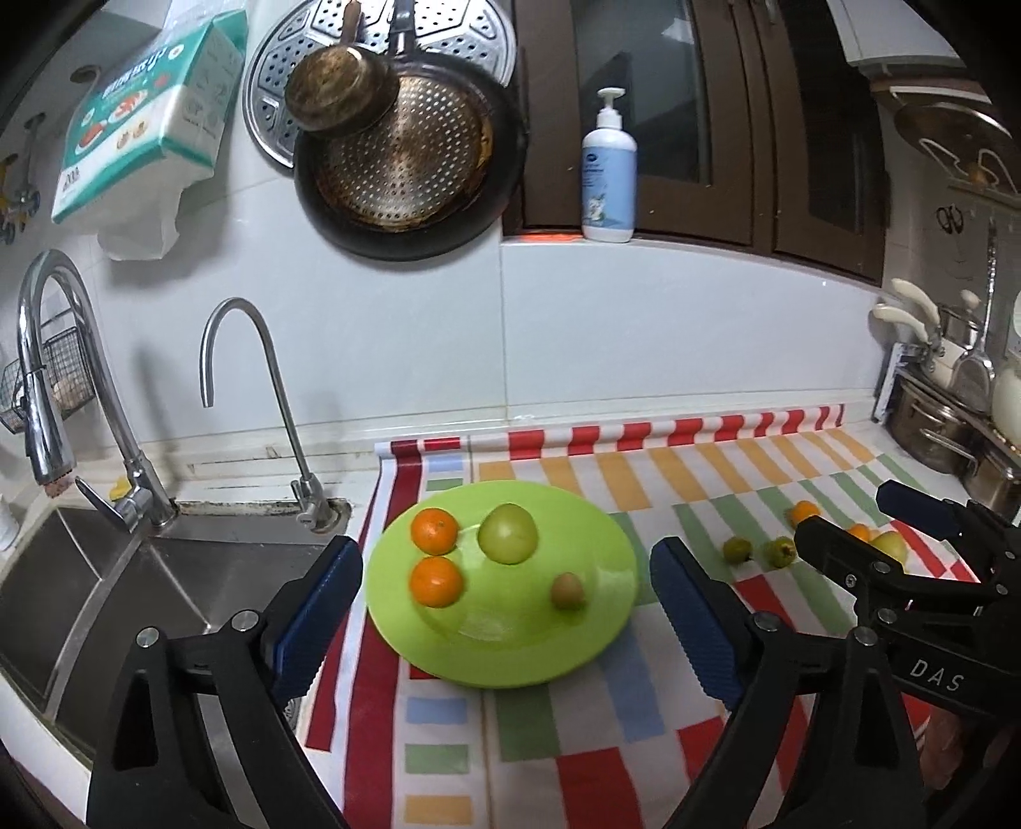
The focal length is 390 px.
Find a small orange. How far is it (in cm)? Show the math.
Location: (434, 528)
Edges: (412, 520), (456, 542)
Apparent span = √((456 − 412)² + (542 − 520)²) = 49 px
Real span ≈ 4.1 cm
Depth = focal length × real span ÷ apparent span = 390 × 4.1 ÷ 49 = 32.6 cm
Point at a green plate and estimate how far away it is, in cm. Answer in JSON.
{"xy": [501, 634], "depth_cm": 26.1}
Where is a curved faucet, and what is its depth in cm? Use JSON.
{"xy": [317, 513], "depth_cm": 37.5}
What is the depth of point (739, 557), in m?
0.293
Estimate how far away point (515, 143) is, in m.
0.299
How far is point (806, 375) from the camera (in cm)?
47.8
